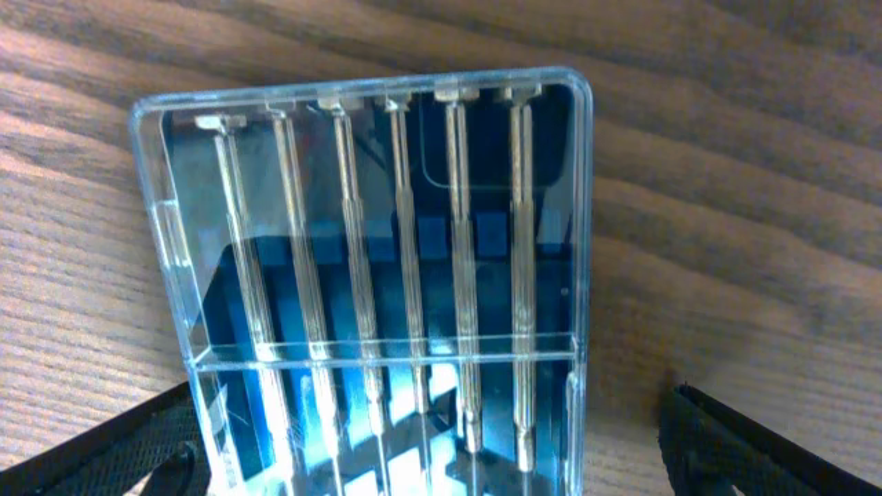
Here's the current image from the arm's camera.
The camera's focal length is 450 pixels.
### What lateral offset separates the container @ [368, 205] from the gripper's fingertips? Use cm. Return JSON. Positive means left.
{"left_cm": 1.3}

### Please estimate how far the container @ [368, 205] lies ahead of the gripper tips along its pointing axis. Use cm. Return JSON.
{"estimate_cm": 0.7}

